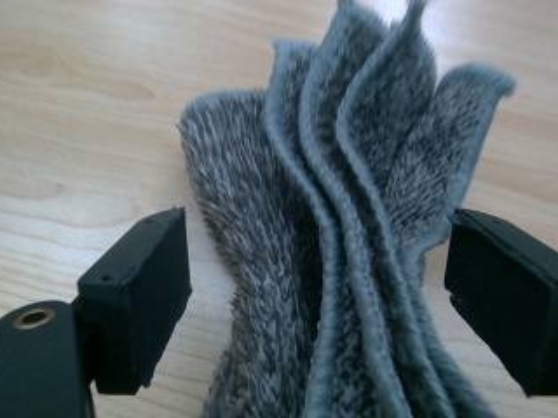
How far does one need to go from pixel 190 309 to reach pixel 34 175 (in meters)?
0.087

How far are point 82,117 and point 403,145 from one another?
0.140 metres

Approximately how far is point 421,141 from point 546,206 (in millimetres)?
92

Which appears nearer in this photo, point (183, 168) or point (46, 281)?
point (46, 281)

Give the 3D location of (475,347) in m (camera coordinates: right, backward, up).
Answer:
(0.067, -0.128, -0.048)

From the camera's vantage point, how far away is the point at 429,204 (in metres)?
0.098

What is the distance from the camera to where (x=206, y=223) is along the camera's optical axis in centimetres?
14.2

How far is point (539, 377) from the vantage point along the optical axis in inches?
2.50

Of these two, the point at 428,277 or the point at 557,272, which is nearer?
the point at 557,272

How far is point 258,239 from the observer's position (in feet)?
0.313

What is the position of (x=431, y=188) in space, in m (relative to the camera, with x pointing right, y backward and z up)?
(0.040, -0.099, 0.005)

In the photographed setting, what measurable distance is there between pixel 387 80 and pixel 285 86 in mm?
28

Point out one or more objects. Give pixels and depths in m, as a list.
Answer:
- folded grey cloth [354, 190]: 0.089 m

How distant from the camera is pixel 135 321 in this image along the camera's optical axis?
6.3 cm

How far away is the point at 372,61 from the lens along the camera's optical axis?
0.329ft

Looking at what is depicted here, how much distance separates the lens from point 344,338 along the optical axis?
68 mm

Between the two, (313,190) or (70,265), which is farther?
(70,265)

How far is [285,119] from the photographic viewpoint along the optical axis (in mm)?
101
